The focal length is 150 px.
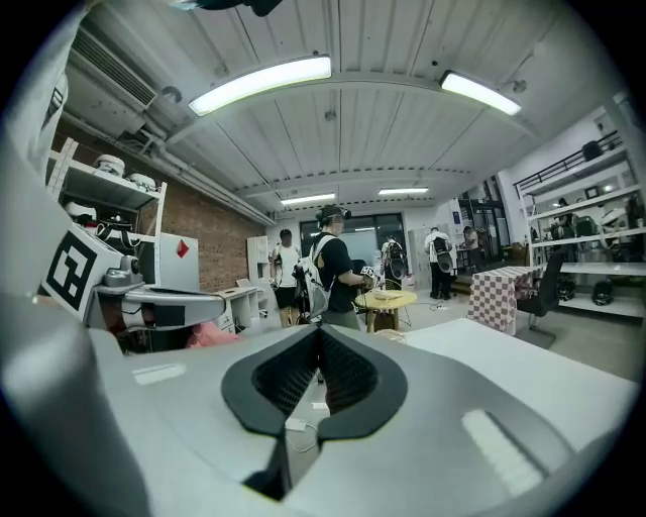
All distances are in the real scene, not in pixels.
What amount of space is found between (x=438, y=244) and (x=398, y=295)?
2.52m

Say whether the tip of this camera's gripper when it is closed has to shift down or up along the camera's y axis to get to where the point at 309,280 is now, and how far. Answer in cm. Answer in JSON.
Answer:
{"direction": "down", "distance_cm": 13.2}

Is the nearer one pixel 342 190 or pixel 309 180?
pixel 309 180

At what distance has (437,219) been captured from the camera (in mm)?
4411

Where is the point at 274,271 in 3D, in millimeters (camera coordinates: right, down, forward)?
(-691, 263, 2131)

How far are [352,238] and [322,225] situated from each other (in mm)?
3671

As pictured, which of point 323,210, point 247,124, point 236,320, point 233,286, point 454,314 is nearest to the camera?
point 323,210

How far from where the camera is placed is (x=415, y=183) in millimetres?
3408

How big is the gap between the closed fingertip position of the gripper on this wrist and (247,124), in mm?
2431

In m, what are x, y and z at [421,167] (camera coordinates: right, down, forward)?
(2.134, -1.843, 2.683)

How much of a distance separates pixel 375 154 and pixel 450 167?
1919 millimetres

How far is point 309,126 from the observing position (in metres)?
1.73

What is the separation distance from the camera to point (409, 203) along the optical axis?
4.54 m

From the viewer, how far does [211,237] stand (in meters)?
2.57

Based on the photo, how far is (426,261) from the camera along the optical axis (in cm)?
400.0

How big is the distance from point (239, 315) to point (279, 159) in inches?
116.77

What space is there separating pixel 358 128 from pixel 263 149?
1.48 metres

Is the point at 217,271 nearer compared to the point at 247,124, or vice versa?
the point at 247,124

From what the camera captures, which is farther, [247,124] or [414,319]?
[414,319]

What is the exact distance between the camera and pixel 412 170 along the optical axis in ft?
9.22

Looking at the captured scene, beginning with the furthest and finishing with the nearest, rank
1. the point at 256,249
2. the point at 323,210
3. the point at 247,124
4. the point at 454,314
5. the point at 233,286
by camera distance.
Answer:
1. the point at 256,249
2. the point at 233,286
3. the point at 454,314
4. the point at 247,124
5. the point at 323,210

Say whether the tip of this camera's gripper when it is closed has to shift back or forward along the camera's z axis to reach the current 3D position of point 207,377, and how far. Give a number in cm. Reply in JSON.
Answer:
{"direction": "back", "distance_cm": 5.2}

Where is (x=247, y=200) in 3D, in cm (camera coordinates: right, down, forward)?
(-198.2, -140.0, 372.4)

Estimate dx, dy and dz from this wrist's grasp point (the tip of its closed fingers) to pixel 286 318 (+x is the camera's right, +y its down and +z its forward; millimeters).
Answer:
(-520, 913, 2000)

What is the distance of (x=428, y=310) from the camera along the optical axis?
2498 mm

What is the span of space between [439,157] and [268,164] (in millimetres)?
3284

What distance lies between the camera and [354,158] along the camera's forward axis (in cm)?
248.3
